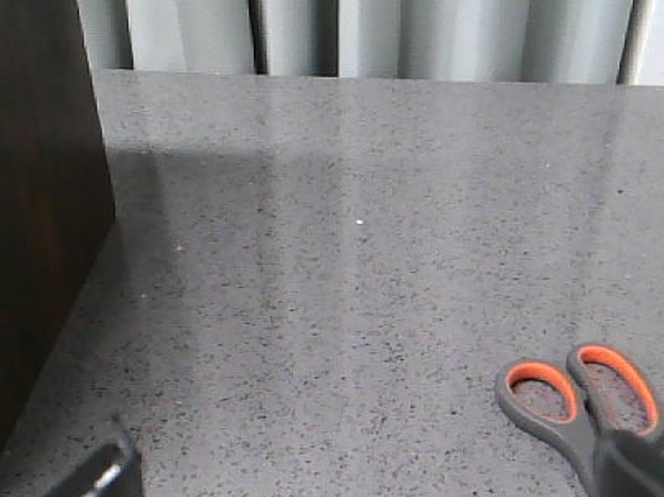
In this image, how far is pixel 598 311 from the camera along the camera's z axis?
0.460 meters

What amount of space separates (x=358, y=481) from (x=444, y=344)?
4.12 inches

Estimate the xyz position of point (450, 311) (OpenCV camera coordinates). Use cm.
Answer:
(6.8, 3.7, 46.1)

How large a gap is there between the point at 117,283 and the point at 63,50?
134 millimetres

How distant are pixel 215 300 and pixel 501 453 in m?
0.189

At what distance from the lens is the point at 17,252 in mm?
387

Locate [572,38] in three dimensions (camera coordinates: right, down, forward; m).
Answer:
(0.218, -0.190, 0.731)

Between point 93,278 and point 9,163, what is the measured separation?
0.127 metres

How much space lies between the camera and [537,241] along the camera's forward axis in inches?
20.48

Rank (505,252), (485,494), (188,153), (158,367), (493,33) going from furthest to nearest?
1. (493,33)
2. (188,153)
3. (505,252)
4. (158,367)
5. (485,494)

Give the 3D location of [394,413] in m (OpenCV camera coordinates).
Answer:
(0.031, 0.082, 0.394)

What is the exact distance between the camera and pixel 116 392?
40.9 centimetres

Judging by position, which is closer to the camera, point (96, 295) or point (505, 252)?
point (96, 295)

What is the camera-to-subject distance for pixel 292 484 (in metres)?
0.360

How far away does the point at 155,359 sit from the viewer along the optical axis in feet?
1.406

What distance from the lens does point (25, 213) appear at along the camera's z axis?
0.395 metres

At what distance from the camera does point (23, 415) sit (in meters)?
0.395

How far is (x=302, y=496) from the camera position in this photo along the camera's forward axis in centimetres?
35.5

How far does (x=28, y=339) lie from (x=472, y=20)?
1.588 feet

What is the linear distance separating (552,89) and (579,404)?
40.3 centimetres

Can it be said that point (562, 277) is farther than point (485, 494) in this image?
Yes

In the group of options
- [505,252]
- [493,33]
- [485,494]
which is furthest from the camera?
[493,33]
